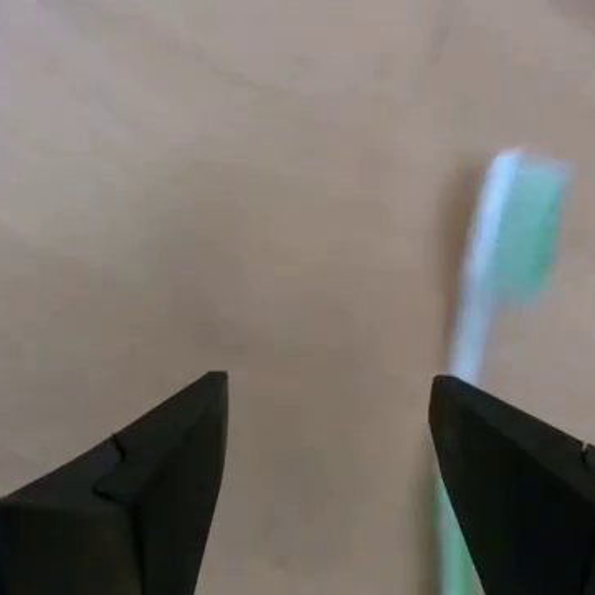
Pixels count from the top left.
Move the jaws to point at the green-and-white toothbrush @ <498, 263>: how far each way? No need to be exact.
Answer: right: 0.04 metres and up: 0.02 metres
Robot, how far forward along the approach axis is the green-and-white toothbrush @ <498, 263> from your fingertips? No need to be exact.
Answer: 0.02 metres
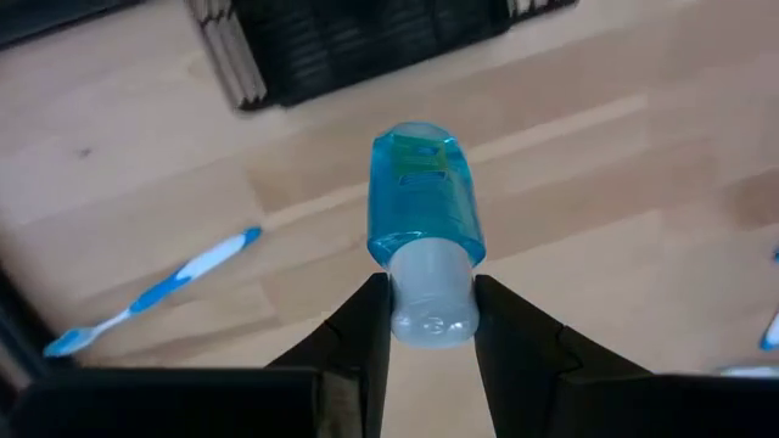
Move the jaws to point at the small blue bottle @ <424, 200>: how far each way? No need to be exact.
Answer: left: 0.00 metres and up: 0.02 metres
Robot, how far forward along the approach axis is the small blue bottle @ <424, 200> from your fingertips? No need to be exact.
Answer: 0.02 metres
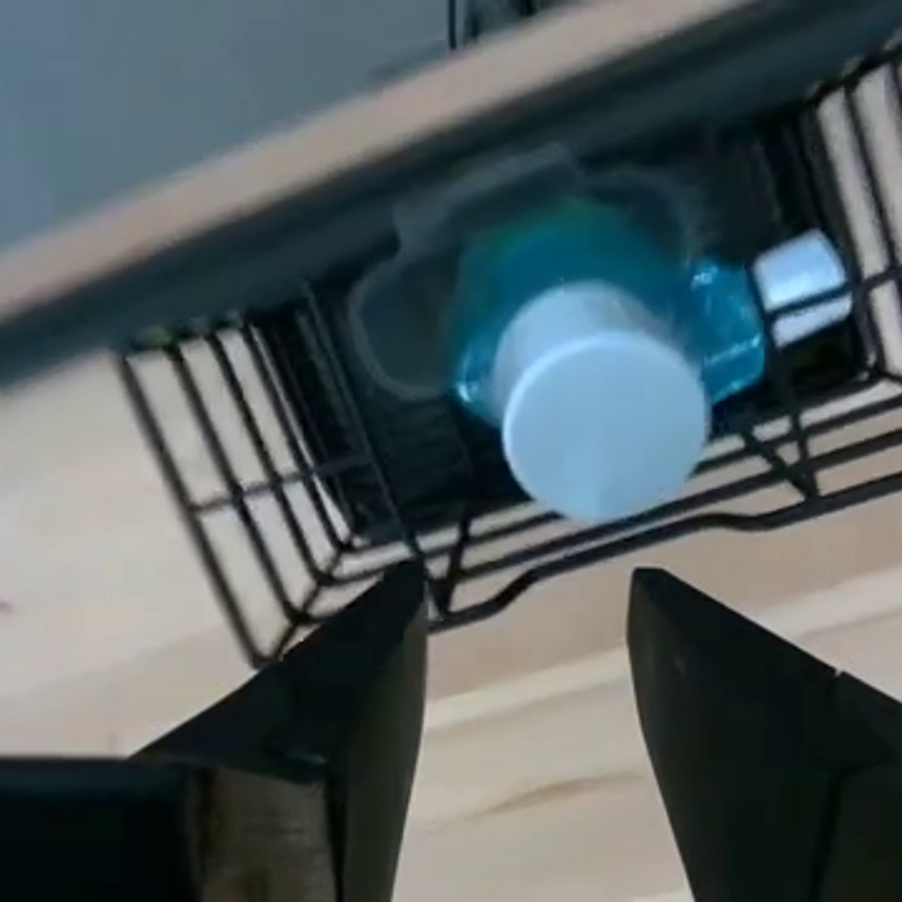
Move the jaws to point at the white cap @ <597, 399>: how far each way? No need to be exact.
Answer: right: 0.01 metres and up: 0.03 metres
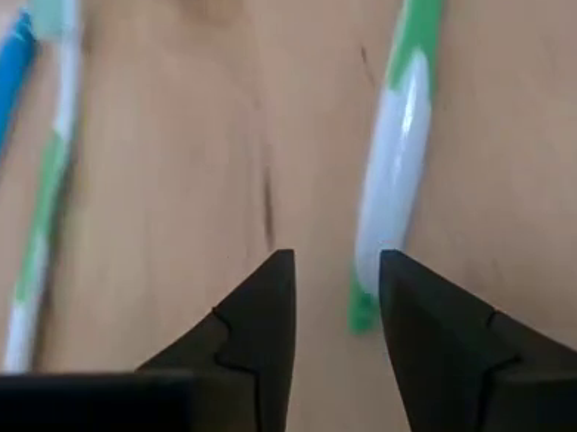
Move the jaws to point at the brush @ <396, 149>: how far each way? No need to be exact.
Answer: right: 0.01 metres and up: 0.02 metres
